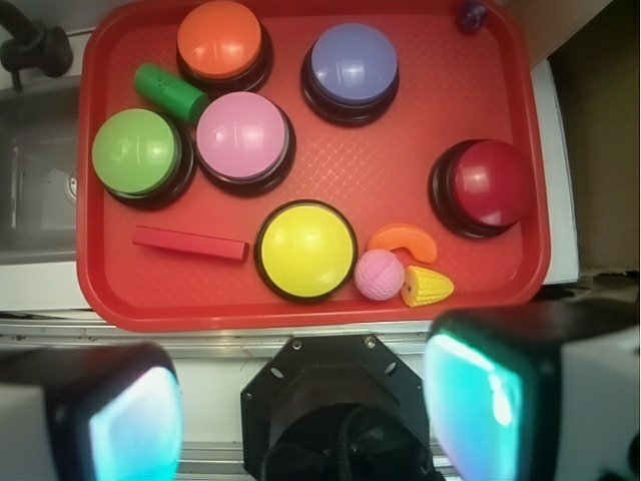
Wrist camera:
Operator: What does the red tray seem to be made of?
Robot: Hard plastic
Operator: The point at <410, 276> is how far from the camera, in centimetres? Reply in plain English.
Robot: The estimated depth of the point at <410, 276> from the camera is 26.4 centimetres.
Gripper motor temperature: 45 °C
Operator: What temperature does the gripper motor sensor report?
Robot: The gripper motor temperature is 45 °C.
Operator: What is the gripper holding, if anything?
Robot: Nothing
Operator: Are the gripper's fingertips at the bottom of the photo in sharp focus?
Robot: No, the fingertips look blurry, with a bright blue-green glow.
Operator: distance from camera to the red block seen at <191, 244>, in centimetres? Reply in plain English.
Robot: The red block seen at <191, 244> has a depth from the camera of 26.3 centimetres.
Operator: How much distance separates the camera from the point at <96, 21>, in centimetres? Reply in plain English.
Robot: The picture puts the point at <96, 21> at a depth of 28.9 centimetres.
Operator: Is the tray seen at <401, 191> located more distant from the camera compared to the yellow button seen at <305, 248>? Answer yes or no.
Robot: Yes
